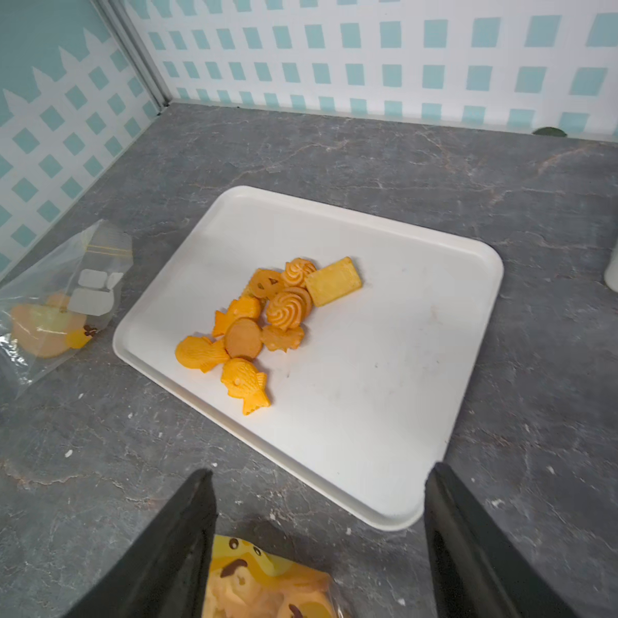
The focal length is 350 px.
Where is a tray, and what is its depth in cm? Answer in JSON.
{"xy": [366, 393], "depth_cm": 32.5}
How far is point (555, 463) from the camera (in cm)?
26.5
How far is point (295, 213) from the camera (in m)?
0.47
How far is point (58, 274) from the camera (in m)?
0.38
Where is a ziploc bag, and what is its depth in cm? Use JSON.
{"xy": [43, 316], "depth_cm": 38.8}
